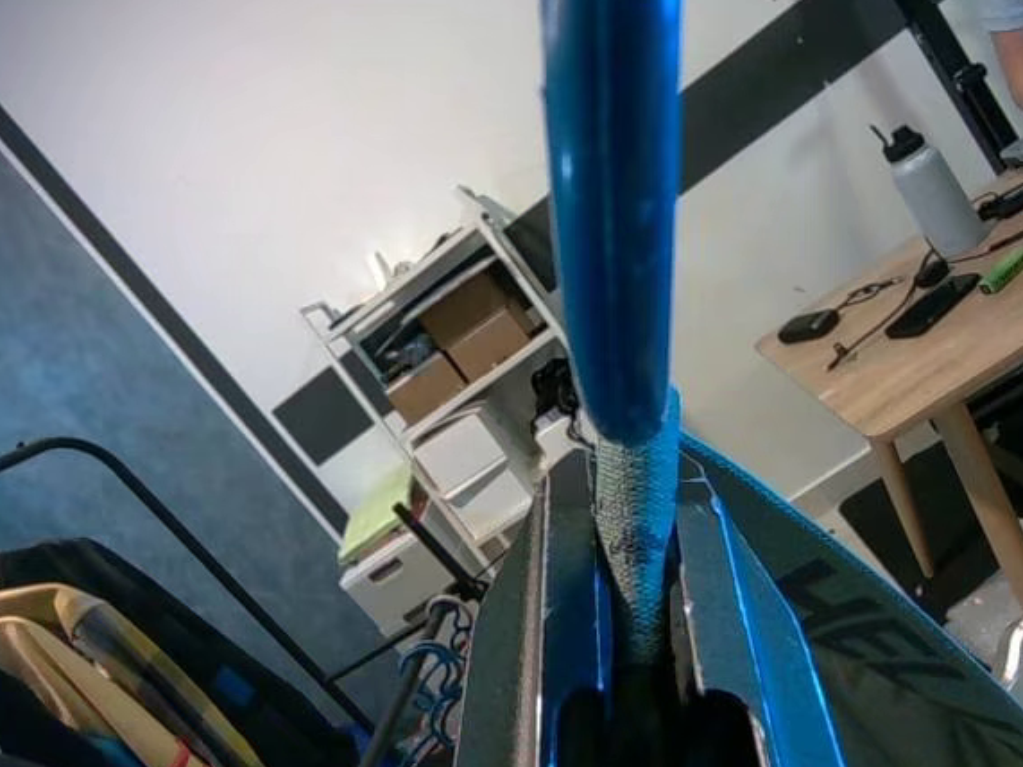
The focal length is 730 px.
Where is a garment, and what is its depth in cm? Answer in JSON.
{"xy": [77, 617], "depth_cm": 64.3}
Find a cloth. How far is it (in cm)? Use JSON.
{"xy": [312, 757], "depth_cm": 72.1}
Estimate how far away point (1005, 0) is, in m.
1.08
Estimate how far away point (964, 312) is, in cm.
112.0
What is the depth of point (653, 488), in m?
0.07
